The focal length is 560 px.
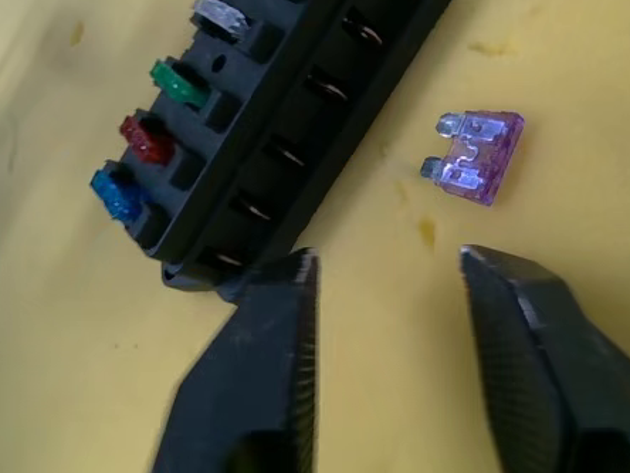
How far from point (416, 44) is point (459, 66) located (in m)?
0.01

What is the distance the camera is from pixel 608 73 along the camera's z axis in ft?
0.32

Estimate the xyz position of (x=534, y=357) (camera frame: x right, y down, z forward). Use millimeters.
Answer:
(26, 14, 65)

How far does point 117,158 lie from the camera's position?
198 mm

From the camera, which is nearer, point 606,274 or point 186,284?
point 606,274

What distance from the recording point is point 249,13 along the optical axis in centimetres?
12.5

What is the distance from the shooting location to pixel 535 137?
0.10 meters

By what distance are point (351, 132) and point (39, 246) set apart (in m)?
0.15

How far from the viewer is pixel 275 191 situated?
130 millimetres

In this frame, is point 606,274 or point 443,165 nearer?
point 606,274

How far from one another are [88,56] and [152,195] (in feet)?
0.45

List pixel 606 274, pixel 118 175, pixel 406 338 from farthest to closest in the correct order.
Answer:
pixel 118 175
pixel 406 338
pixel 606 274

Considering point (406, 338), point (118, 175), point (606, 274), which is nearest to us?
point (606, 274)

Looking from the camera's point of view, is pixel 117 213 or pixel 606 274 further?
pixel 117 213

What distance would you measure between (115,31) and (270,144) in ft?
0.46

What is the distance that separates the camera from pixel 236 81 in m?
0.12

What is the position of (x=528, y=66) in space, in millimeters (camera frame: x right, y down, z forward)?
(43, -34, 110)

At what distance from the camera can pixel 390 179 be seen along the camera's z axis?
125mm

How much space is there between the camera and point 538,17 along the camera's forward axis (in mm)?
111

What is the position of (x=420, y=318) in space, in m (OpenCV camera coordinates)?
(0.021, 0.016, 0.110)

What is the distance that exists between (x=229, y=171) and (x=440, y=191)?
0.05 metres

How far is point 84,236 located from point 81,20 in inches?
4.48

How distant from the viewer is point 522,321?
7.0 cm
